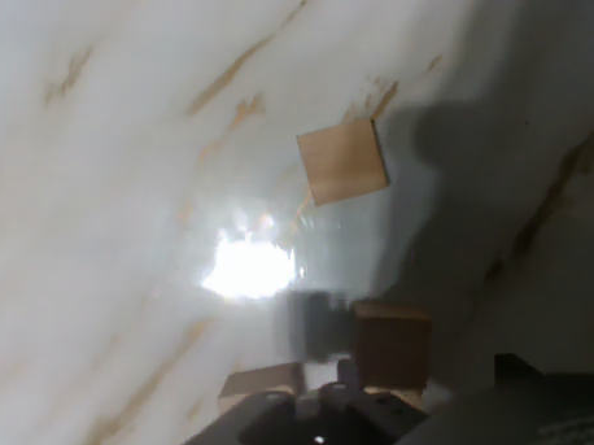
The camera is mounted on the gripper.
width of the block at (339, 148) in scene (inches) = 1.2
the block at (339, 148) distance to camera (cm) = 22.8
